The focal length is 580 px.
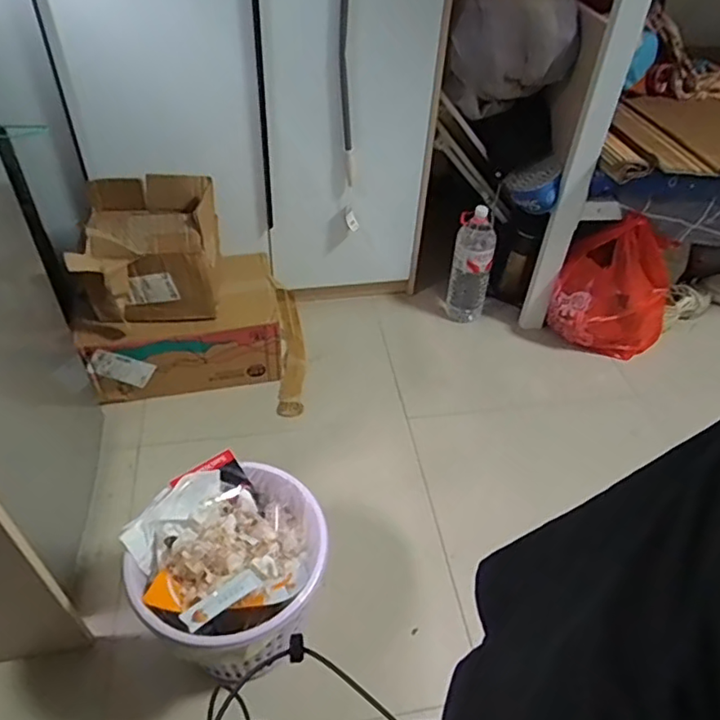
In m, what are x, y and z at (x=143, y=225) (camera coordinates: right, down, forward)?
(-0.427, -0.265, 1.162)

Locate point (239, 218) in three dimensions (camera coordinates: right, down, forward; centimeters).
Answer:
(-29.6, -34.8, 144.2)

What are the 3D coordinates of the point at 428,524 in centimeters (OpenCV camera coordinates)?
(14.2, 33.8, 118.8)

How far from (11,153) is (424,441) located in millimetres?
1037

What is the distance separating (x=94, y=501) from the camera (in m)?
1.158

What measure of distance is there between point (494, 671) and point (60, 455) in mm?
1073

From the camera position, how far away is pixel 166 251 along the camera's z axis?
116.8 cm

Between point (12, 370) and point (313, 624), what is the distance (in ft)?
2.415

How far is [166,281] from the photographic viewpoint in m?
1.225

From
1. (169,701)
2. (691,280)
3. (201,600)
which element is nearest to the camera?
(201,600)

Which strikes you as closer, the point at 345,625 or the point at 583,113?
the point at 345,625

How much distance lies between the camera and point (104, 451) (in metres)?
1.243

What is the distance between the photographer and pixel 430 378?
1493 mm

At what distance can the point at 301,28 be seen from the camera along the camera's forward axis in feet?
3.782

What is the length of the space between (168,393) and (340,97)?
0.769 metres

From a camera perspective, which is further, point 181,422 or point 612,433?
point 612,433

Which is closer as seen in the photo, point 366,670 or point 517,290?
point 366,670

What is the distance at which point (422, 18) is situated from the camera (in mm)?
1206

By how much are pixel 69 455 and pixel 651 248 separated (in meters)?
1.447

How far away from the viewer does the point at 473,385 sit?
1.516m

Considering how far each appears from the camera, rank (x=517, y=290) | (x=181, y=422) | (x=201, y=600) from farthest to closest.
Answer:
(x=517, y=290), (x=181, y=422), (x=201, y=600)

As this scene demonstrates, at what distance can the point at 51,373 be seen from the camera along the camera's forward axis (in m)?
1.173

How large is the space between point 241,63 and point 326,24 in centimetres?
18.9
